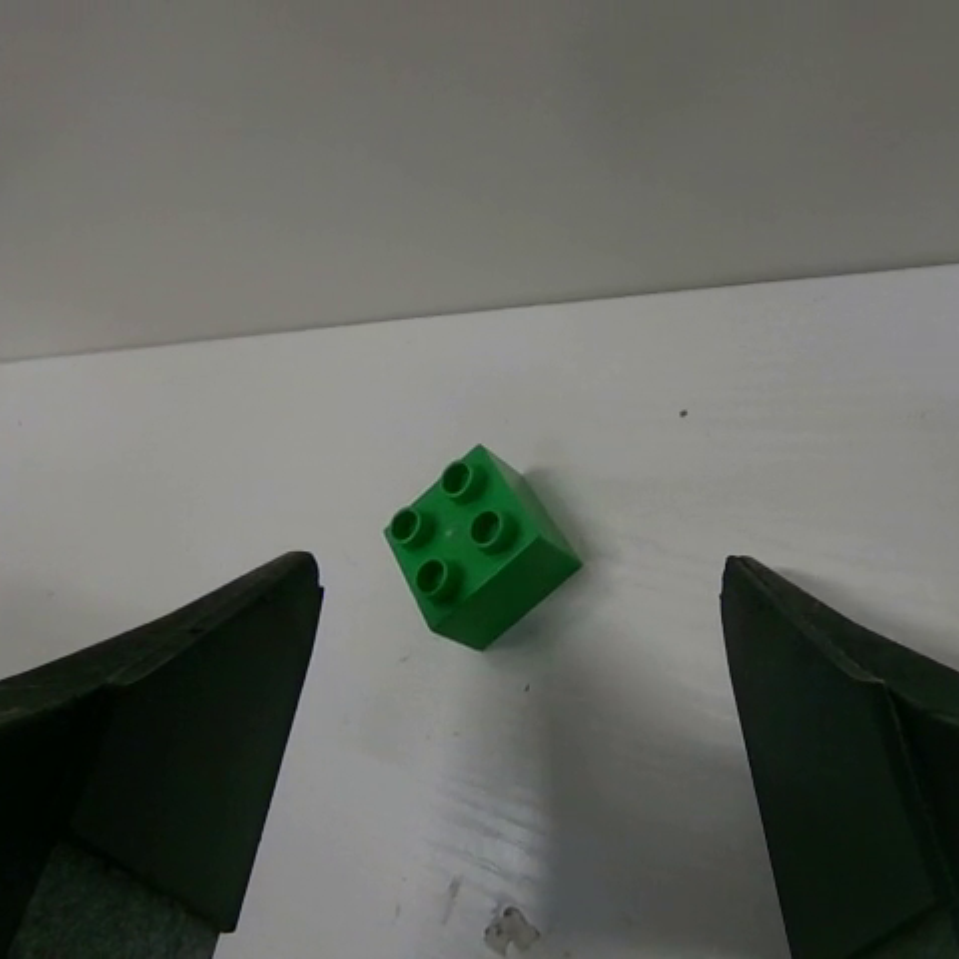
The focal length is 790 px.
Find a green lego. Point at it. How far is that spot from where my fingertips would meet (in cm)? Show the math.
Where the fingertips would meet: at (516, 574), depth ≈ 14.9 cm
Green lego: at (482, 554), depth ≈ 16.8 cm
Forward = object depth - fingertip depth = 16.8 - 14.9 = 1.9 cm
Right of the fingertips ≈ -0.8 cm
Down from the fingertips ≈ -0.2 cm
Straight-line distance = √(forward² + right² + down²) = √(1.9² + (-0.8)² + (-0.2)²) = 2.1 cm
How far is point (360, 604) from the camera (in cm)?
20.6
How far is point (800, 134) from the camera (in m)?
0.14
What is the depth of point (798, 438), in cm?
16.2
